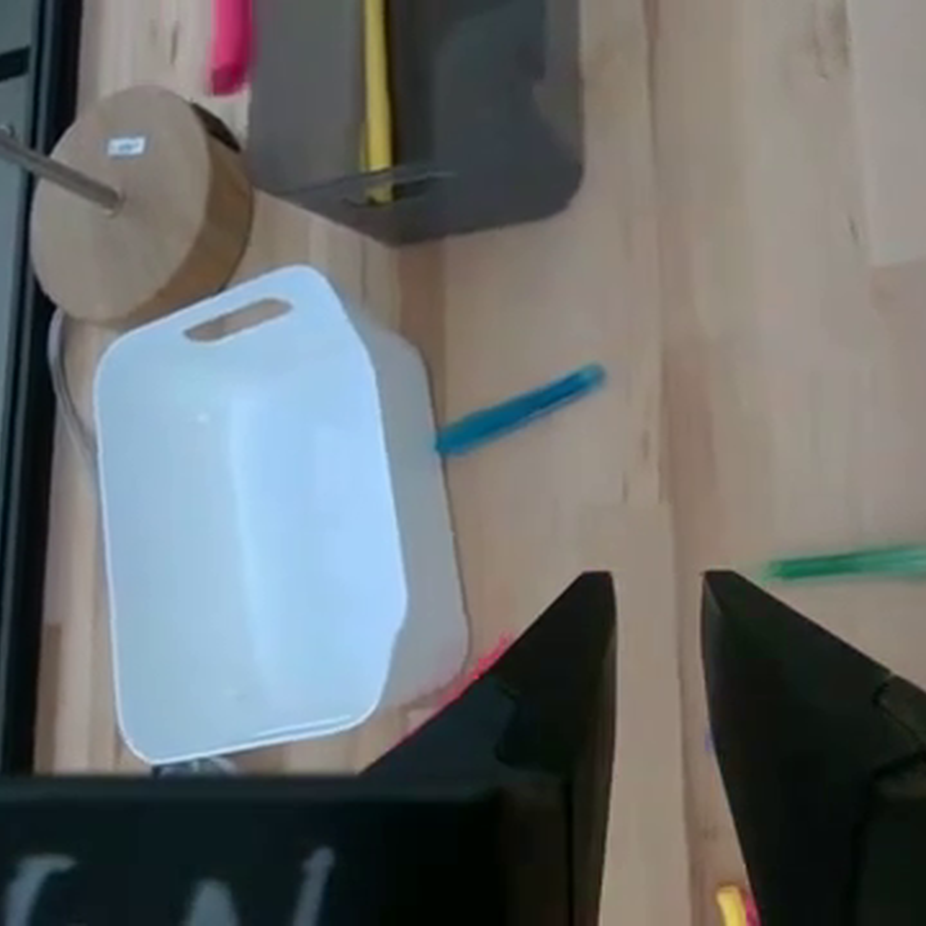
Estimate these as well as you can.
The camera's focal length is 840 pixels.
Along the gripper's pointing direction, how far is the fingertip plane from the yellow marker at <379, 93>?
1: 387 mm
2: 209 mm
1: 387 mm
Which way must you shift to be aligned with the yellow marker at <379, 93>: left or right?
1: right
2: left
2: left
Tell me whether the jaws would still fall short of the blue marker at <492, 423> once pushed 200 mm along their axis.
1: Yes
2: No
1: Yes
Operator question: is the blue marker at <492, 423> on the right of the gripper?
1: Yes
2: No
2: No
